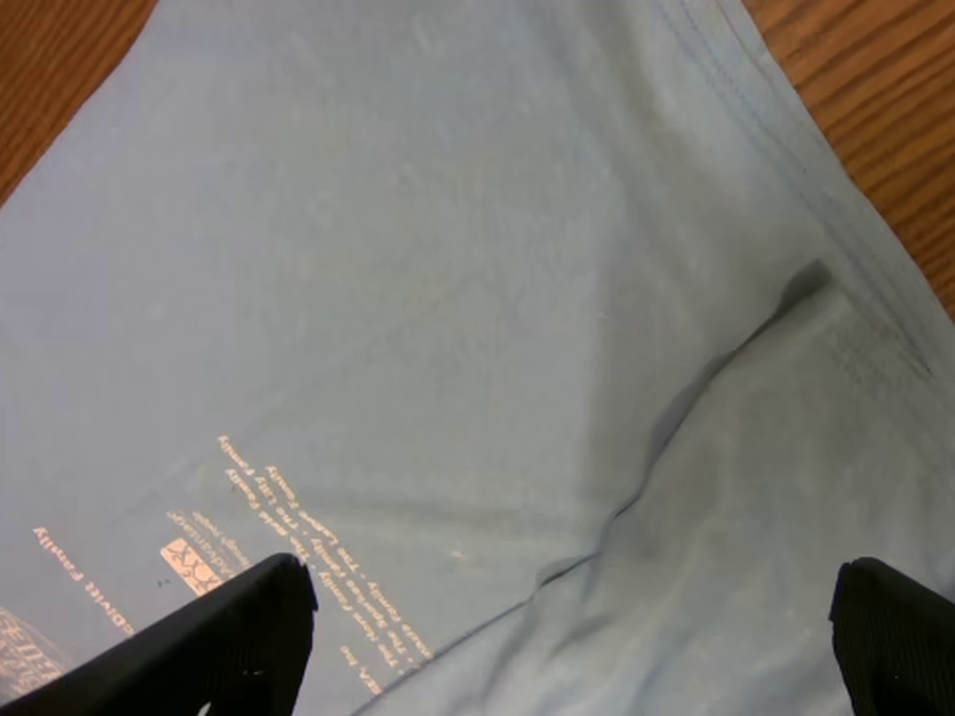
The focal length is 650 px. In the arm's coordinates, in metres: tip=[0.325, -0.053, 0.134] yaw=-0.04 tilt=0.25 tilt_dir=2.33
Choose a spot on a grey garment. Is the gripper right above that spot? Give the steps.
Grey garment: at (398, 235)
Spot straight below the gripper: (645, 356)
Error right in the image ≈ -0.093 m
Error up in the image ≈ 0.040 m
Image right, in the arm's axes = (cos(yaw), sin(yaw)) = (cos(-0.04), sin(-0.04)) = (0.999, -0.040)
Image up, in the arm's axes = (-sin(yaw), cos(yaw)) = (0.040, 0.999)
Move = error right × image right + error up × image up = -0.093 × (0.999, -0.040) + 0.040 × (0.040, 0.999) = (-0.091, 0.044) m
New position = tip + move = (0.325, -0.053) + (-0.091, 0.044) = (0.234, -0.009) m
Length of the move = √((-0.091)² + 0.044²) = 0.101 m
Lined up (within 0.02 m)? 0.101 ≥ 0.02, so no
